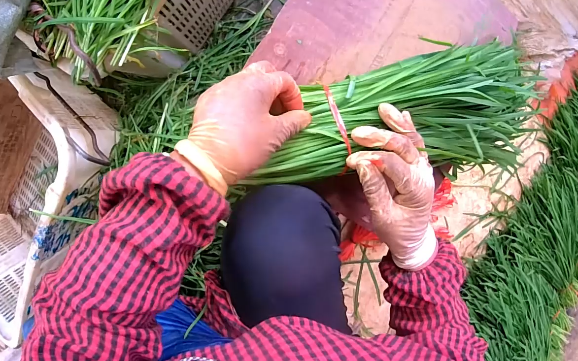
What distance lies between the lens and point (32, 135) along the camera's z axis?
69.2 centimetres

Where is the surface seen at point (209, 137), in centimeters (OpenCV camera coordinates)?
(-6.3, -3.4, 23.4)

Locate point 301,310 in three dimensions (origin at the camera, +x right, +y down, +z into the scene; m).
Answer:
(0.014, 0.130, 0.283)

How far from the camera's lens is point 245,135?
23.7 cm

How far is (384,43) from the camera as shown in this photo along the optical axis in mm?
374

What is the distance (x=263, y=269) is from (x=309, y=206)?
2.98 inches

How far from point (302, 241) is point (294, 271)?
2.9cm

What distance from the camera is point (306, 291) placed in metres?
0.279

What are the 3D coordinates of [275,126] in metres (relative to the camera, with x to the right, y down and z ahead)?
(-0.012, -0.047, 0.259)

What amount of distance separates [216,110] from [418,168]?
0.198 metres

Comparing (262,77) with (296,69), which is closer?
(262,77)

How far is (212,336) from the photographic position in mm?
344

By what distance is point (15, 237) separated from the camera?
712 millimetres

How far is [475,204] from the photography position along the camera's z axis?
71.8cm

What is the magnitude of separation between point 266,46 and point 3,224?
3.504 feet

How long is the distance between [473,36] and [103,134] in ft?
2.214

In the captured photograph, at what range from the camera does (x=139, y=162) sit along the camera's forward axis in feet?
0.671

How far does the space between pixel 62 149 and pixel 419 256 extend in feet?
1.634

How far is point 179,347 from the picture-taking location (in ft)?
1.074

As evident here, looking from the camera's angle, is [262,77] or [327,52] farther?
[327,52]
